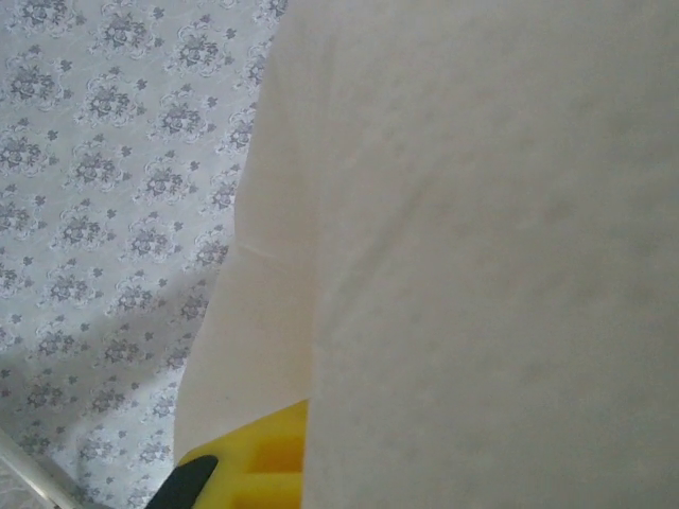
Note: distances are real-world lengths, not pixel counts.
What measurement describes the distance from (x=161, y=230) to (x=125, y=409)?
291 mm

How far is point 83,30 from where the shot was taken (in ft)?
1.613

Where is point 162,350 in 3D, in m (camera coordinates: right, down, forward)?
(-0.272, 0.142, 0.619)

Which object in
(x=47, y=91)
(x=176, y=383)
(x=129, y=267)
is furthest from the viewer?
(x=176, y=383)

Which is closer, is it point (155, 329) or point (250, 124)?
point (250, 124)

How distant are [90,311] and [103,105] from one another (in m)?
0.282

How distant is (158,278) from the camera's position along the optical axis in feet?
1.935

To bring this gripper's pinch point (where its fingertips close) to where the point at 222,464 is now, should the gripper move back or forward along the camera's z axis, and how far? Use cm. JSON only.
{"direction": "back", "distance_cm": 3.2}

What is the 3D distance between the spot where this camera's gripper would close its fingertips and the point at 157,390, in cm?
63.7

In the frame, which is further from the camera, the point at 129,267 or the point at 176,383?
the point at 176,383

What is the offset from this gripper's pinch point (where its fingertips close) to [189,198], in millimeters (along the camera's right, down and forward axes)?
(-214, -112, 475)

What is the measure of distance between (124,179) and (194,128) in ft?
0.377

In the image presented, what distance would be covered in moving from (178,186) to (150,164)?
0.044m

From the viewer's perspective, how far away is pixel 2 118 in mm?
504

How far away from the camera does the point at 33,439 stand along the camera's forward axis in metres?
0.622

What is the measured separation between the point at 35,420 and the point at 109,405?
10.6cm

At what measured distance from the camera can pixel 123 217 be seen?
56.0cm

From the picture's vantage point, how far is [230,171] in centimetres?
56.8

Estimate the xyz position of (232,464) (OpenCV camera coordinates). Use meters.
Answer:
(-0.016, 0.031, 0.061)

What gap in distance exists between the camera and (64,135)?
520 mm

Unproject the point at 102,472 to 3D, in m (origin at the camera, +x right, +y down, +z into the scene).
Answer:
(-0.386, 0.346, 0.656)

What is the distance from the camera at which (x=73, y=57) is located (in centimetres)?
49.8

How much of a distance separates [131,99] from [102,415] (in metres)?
0.466

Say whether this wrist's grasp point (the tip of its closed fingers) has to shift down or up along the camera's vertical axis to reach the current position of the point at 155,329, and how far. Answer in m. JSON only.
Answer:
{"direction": "down", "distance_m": 0.074}

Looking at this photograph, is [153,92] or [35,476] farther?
[35,476]

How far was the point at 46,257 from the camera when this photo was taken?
55.6 centimetres

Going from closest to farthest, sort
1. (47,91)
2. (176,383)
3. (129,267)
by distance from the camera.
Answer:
(47,91) < (129,267) < (176,383)
